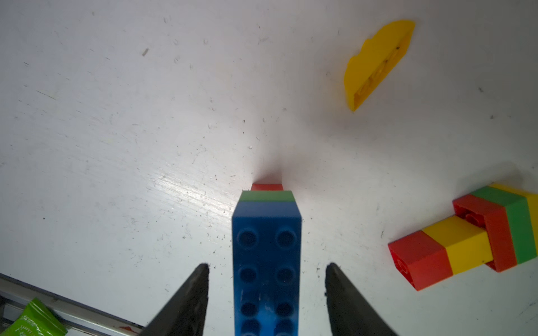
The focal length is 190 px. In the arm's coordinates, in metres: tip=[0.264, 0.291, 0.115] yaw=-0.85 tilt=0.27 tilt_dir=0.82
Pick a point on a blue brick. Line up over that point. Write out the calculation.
Blue brick: at (267, 227)
Spot straight below the gripper: (268, 273)
Offset right in the picture ~ -0.001 m
Offset up in the picture ~ 0.028 m
Picture right, in the arm's axes = (cos(yaw), sin(yaw)) = (cos(-0.85), sin(-0.85)) = (0.660, -0.751)
Picture up, in the arm's axes = (-sin(yaw), cos(yaw)) = (0.751, 0.660)
Move = offset right * picture right + offset up * picture up = -0.001 * (0.660, -0.751) + 0.028 * (0.751, 0.660) = (0.020, 0.019) m
Goal = tip + move = (0.264, 0.291) + (0.020, 0.019) = (0.284, 0.310) m
Length of the move = sqrt(0.020**2 + 0.019**2) = 0.028 m
Lined up already (within 0.02 m)? 0.028 >= 0.02, so no
